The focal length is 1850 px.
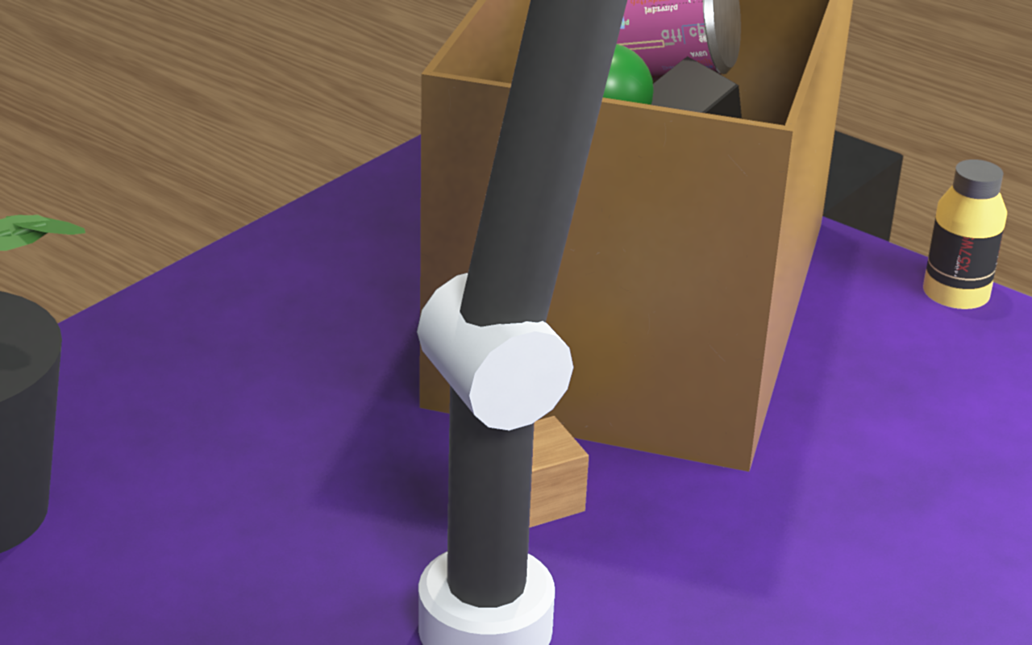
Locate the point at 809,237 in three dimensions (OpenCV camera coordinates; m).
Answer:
(0.192, -0.056, 1.211)

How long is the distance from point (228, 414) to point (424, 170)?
0.652 feet

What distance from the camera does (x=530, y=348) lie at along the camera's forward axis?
82.3cm

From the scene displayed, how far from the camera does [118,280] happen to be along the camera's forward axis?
286.6 cm

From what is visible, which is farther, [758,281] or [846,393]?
[846,393]

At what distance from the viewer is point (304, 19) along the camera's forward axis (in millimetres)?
3707

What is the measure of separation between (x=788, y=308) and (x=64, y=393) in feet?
1.451

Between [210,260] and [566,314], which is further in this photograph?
[210,260]

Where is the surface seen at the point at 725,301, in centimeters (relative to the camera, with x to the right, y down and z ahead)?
(11.4, -1.1, 101.2)

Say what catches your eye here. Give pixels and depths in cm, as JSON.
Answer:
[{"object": "bottle", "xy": [967, 237], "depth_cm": 119.4}]

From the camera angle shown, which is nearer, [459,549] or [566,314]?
[459,549]

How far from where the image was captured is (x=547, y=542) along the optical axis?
1.010 m

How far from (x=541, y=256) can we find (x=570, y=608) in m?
0.237

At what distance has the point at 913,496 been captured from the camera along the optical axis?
3.458ft

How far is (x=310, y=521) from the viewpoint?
1018 mm

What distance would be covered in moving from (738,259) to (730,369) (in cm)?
7.2

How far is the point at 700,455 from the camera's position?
1.072 meters

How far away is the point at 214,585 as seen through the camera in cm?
97.1
